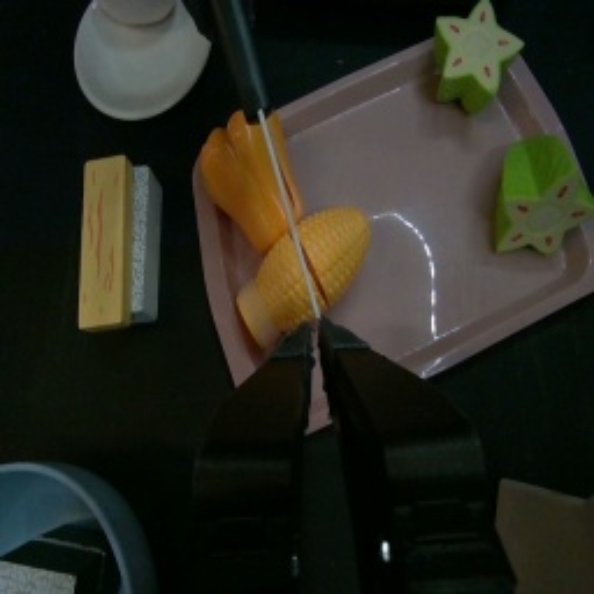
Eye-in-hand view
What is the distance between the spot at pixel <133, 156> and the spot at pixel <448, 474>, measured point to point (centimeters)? 23.9 centimeters
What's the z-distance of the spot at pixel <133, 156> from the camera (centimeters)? 24.0 centimeters
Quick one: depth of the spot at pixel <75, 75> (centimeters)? 25.6 centimeters
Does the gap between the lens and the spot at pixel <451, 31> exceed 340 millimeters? No
